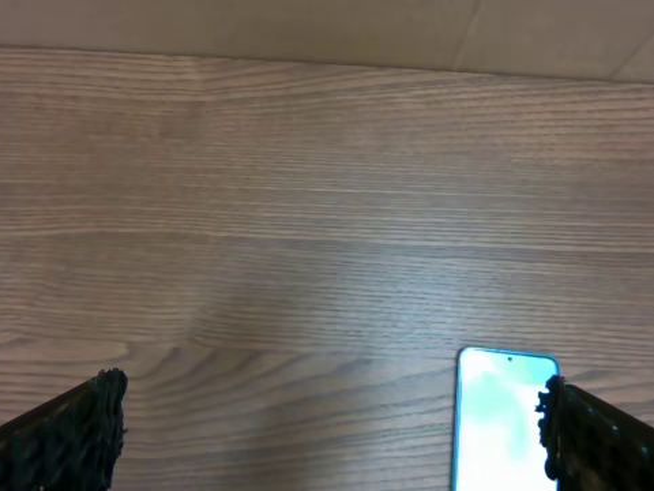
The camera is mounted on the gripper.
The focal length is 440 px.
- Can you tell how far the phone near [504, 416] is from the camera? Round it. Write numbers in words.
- thirty-two centimetres
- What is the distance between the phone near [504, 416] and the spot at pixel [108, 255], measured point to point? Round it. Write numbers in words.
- thirty-three centimetres
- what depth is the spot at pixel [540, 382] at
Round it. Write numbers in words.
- thirty-three centimetres
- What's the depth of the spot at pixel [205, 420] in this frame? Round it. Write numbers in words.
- thirty-three centimetres
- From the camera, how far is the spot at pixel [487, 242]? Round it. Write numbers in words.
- thirty-six centimetres
